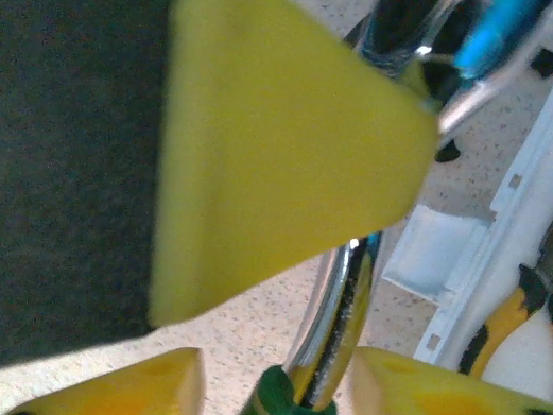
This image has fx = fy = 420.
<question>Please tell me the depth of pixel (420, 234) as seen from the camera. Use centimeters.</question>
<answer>In this image, the depth of pixel (420, 234) is roughly 23.3 centimeters.</answer>
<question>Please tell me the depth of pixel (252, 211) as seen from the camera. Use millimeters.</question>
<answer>The camera is separated from pixel (252, 211) by 41 millimeters.</answer>
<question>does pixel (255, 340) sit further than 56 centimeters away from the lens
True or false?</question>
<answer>false</answer>
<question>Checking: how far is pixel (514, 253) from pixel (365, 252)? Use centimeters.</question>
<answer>Measured in 3D, the distance from pixel (514, 253) to pixel (365, 252) is 20.9 centimeters.</answer>
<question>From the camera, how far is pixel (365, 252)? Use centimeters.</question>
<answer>Relative to the camera, pixel (365, 252) sits at a depth of 6.6 centimeters.</answer>
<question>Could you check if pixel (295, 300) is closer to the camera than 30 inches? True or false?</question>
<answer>true</answer>
